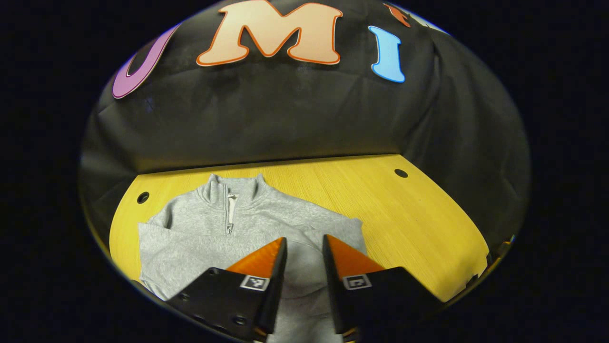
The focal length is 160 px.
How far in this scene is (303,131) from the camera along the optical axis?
1.423 feet

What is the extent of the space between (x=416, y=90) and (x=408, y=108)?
118 millimetres

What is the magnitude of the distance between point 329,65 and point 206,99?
1.126 ft

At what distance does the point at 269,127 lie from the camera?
39.6 cm

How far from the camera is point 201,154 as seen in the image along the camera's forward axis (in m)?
0.376

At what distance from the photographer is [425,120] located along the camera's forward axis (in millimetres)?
532

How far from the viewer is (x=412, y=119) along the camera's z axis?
0.511 meters

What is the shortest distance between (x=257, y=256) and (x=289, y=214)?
185mm

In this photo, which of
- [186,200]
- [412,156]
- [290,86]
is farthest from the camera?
[412,156]

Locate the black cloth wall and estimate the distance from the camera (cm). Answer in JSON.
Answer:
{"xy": [304, 119], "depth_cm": 41.0}

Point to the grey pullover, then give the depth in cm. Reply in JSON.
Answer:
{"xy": [223, 228], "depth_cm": 24.2}

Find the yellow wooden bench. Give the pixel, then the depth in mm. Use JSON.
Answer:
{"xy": [404, 224], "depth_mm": 285}

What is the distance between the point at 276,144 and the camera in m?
0.435

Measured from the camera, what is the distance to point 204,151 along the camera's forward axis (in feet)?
1.227

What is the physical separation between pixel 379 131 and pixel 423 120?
31.7 centimetres

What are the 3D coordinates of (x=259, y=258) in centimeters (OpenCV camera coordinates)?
(-3.5, 7.4, 9.6)

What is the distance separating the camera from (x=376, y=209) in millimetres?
322

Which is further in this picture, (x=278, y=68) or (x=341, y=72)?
(x=341, y=72)

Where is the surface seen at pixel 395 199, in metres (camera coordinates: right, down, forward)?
(0.246, 0.080, 0.353)

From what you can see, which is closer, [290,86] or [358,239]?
[358,239]
